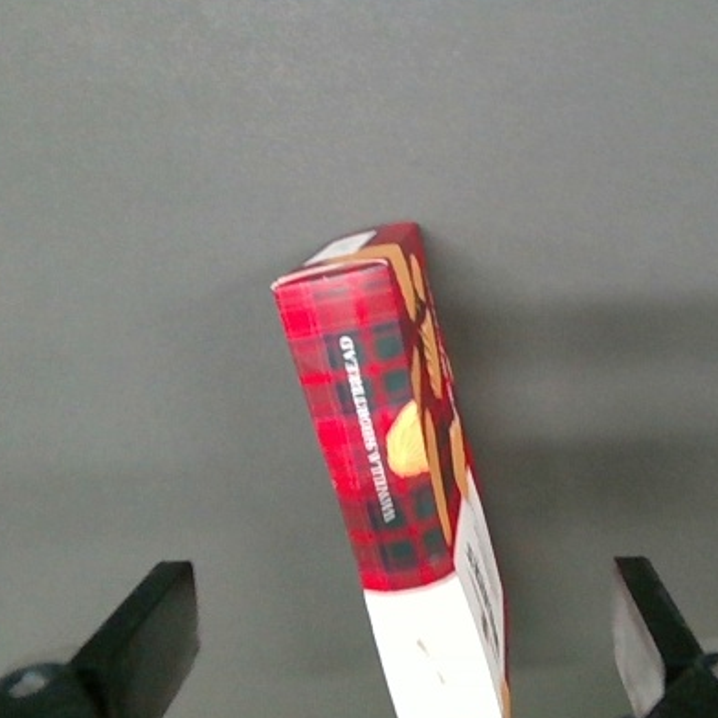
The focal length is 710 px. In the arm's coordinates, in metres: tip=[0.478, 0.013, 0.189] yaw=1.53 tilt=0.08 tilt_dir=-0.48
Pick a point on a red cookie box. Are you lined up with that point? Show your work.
Red cookie box: at (395, 472)
Going straight down, the gripper lands at: (425, 413)
Gap right in the picture: about -0.010 m
Gap up in the picture: about -0.018 m
Picture right, in the arm's axes = (cos(yaw), sin(yaw)) = (cos(1.53), sin(1.53)) = (0.041, 0.999)
Picture up, in the arm's axes = (-sin(yaw), cos(yaw)) = (-0.999, 0.041)
Move = gap right * picture right + gap up * picture up = -0.010 * (0.041, 0.999) + (-0.018) * (-0.999, 0.041) = (0.018, -0.011) m
New position = tip + move = (0.478, 0.013) + (0.018, -0.011) = (0.496, 0.002) m
Distance to move = sqrt(0.018^2 + (-0.011)^2) = 0.021 m
Lined up (within 0.02 m)? 0.021 >= 0.02, so no
